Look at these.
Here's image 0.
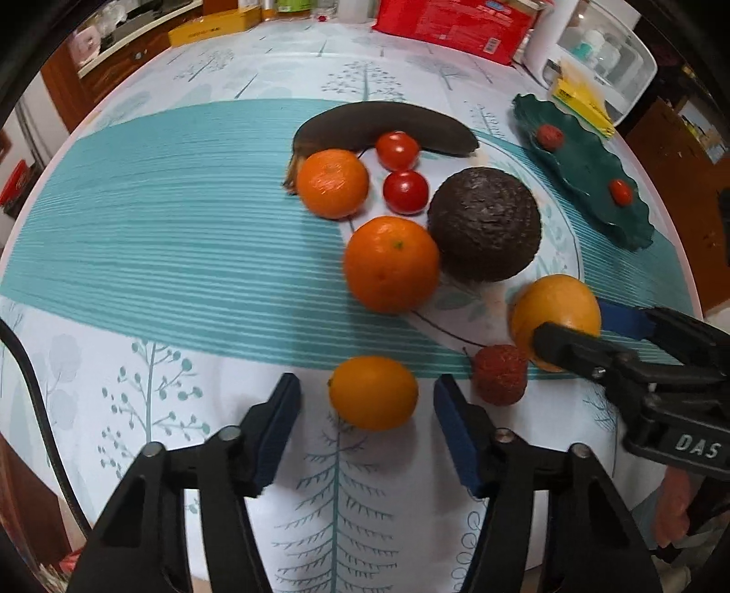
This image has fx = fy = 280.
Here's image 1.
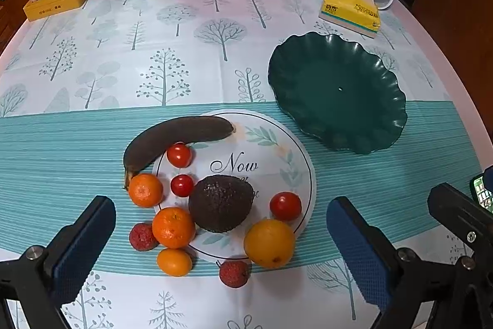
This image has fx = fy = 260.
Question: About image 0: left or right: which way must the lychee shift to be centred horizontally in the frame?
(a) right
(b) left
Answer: (b)

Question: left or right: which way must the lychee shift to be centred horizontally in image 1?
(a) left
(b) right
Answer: (b)

